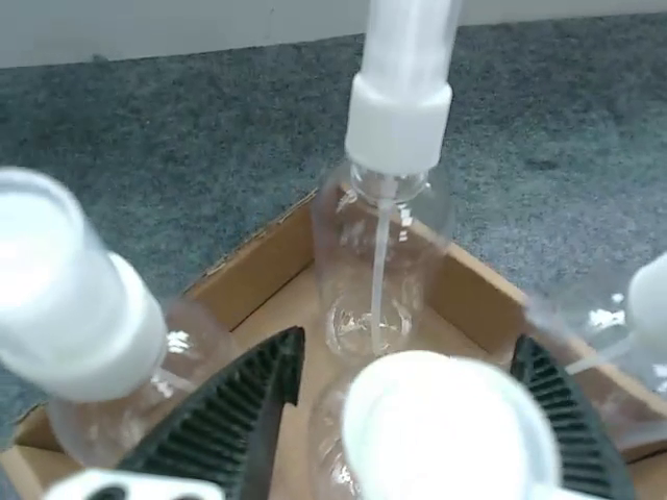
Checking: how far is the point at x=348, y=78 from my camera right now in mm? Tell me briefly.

Looks like 296 mm.

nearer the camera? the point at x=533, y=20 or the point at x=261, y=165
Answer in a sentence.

The point at x=261, y=165 is the nearer one.

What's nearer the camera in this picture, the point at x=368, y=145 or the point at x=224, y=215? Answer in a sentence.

That would be the point at x=368, y=145.

